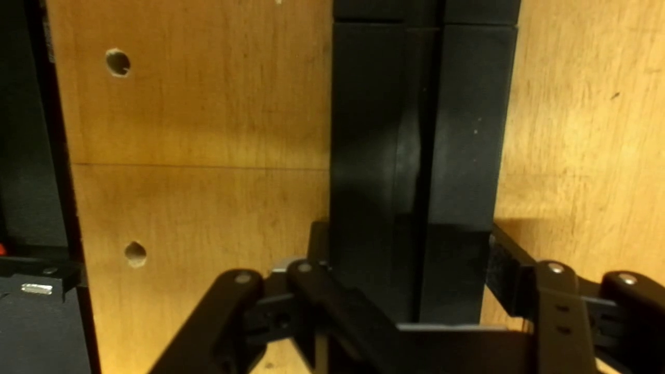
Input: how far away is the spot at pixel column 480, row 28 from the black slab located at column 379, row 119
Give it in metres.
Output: 0.047
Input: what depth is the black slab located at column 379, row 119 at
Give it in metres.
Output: 0.141
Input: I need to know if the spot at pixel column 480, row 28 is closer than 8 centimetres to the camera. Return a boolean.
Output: false
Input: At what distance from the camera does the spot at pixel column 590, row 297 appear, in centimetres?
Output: 11.5
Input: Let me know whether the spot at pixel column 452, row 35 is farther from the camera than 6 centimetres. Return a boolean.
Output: true
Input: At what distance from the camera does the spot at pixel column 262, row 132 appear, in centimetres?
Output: 15.6
